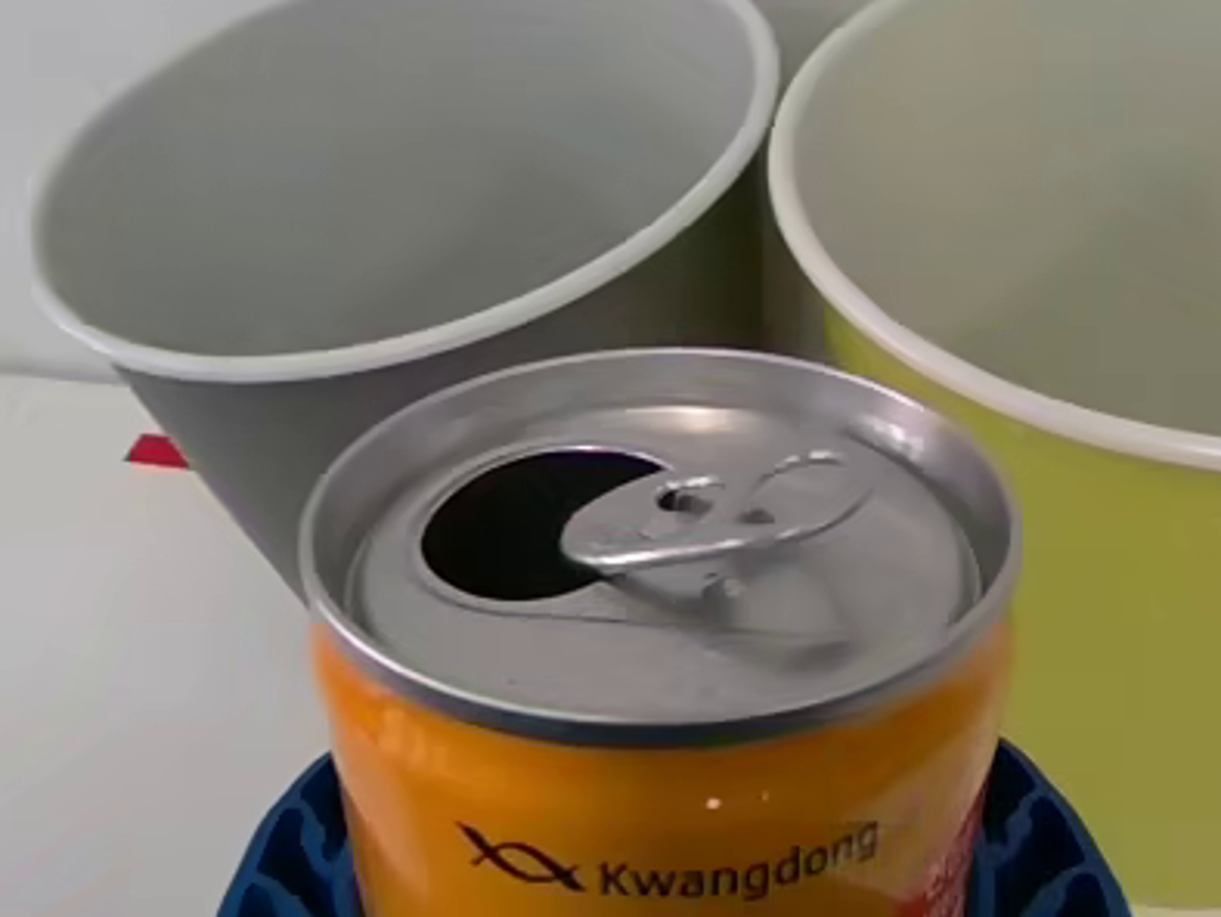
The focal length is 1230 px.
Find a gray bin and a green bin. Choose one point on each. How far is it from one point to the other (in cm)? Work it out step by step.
Gray bin: pixel (398, 187), depth: about 44.1 cm
Green bin: pixel (1123, 295), depth: about 39.8 cm
Difference across the image: about 24.9 cm
Depth difference = 44.1 - 39.8 = 4.3 cm
Total distance = sqrt(difference across the image^2 + depth difference^2) = sqrt(24.9^2 + 4.3^2) = 25.3 cm
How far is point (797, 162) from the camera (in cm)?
28.7
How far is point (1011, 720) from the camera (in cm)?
31.3
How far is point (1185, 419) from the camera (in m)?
0.422
